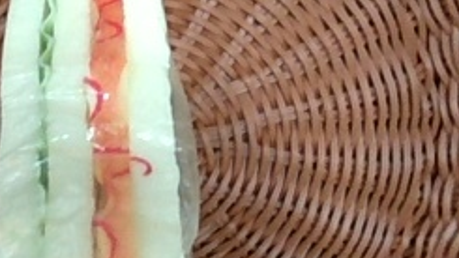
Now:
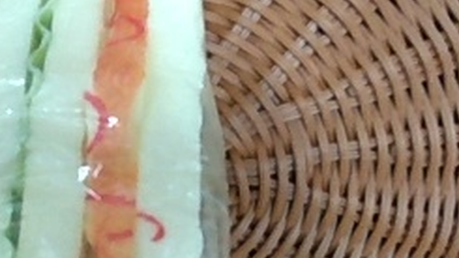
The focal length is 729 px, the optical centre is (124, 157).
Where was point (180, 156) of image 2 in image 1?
[157, 115]
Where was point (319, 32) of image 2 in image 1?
[255, 23]
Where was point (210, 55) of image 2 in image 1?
[173, 47]
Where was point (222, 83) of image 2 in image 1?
[184, 68]
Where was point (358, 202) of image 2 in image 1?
[299, 154]
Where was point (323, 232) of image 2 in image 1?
[274, 180]
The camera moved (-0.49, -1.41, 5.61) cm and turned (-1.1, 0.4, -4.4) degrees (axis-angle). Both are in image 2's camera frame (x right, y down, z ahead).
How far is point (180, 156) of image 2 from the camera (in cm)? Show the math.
Match in image 1: (157, 115)
Lens distortion: small
Without the rotation = (157, 115) rotated by (1.1, -0.4, 4.4) degrees = (156, 103)
Disparity in y = 103 - 156 = -53 px
Pixels from centre = 103 - 157 = -54 px
Depth = (focal length * move down - pixels from centre * move ahead) / disparity = (729 * (-1.41) - (-54) * 5.61) / (-53) = (-1027.89 - (-302.94)) / (-53) = -724.95 / (-53) = 13.7 cm
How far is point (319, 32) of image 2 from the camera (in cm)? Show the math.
Match in image 1: (255, 23)
Lens distortion: small
Without the rotation = (255, 23) rotated by (1.1, -0.4, 4.4) degrees = (261, 19)
Disparity in x = 261 - 319 = -58 px
Pixels from centre = 261 - 124 = 137 px
Depth = (focal length * move right - pixels from centre * move ahead) / disparity = (729 * (-0.49) - 137 * 5.61) / (-58) = (-357.21 - 768.57) / (-58) = -1125.78 / (-58) = 19.4 cm
